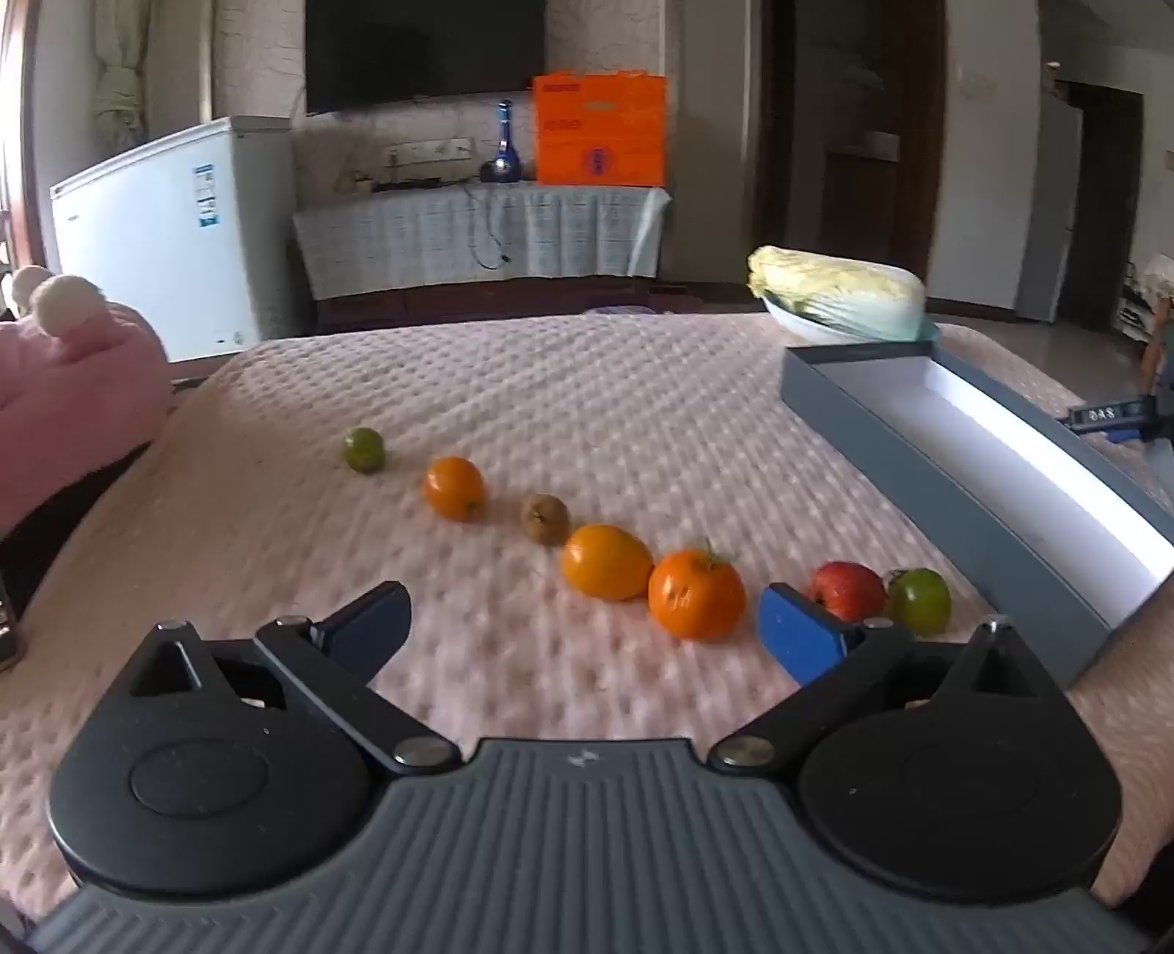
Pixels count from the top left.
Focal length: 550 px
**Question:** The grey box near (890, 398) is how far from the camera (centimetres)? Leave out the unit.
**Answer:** 39.4

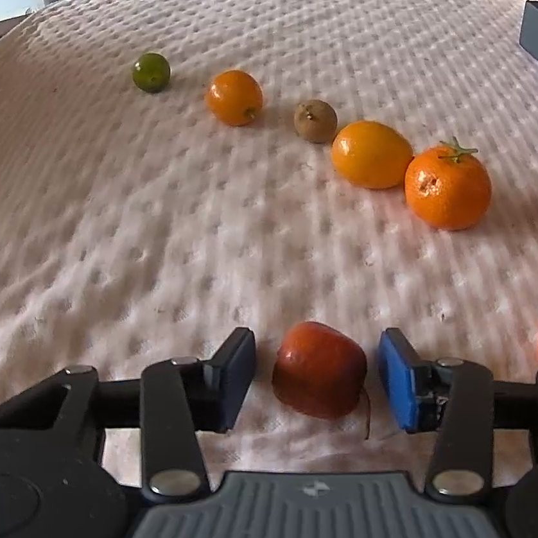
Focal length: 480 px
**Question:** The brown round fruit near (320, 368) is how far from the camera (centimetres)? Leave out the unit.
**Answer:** 13.7

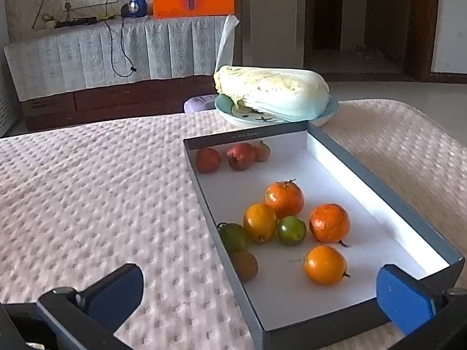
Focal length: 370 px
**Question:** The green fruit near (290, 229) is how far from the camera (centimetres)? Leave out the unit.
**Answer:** 33.4

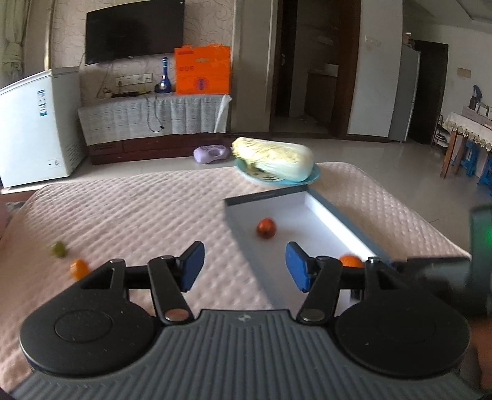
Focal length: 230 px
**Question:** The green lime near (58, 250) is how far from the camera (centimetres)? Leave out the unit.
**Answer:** 26.9

